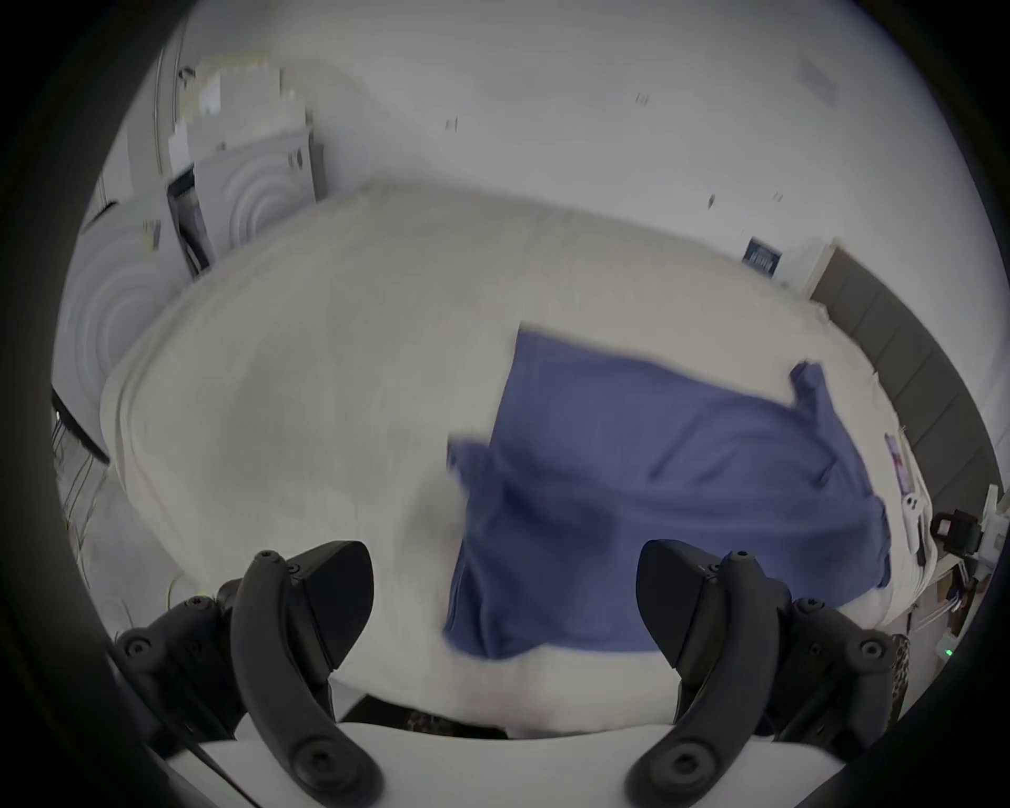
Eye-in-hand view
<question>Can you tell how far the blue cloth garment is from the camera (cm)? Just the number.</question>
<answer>24.8</answer>
